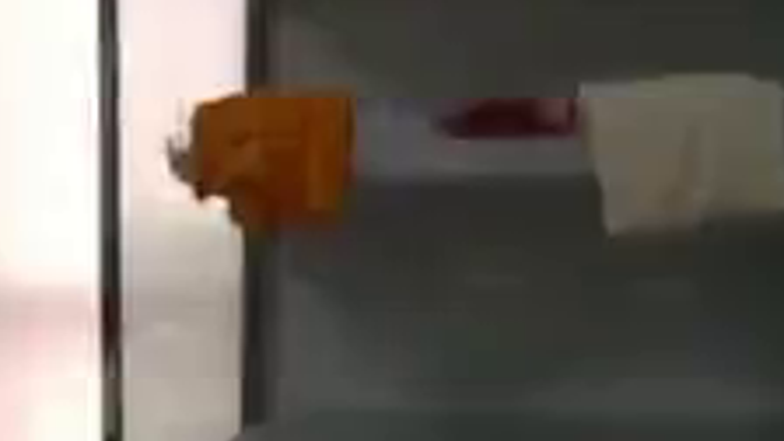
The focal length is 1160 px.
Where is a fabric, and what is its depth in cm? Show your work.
Location: (687, 138)
Edges: (680, 75), (696, 224)
Apparent size = sqrt((696 - 680)^2 + (224 - 75)^2) = 150 px
Actual size: about 15.4 cm
Depth = focal length * actual size / apparent size = 1160 * 15.4 / 150 = 119.1 cm
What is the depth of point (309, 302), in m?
1.66
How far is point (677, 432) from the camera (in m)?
1.47
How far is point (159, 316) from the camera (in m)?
1.33
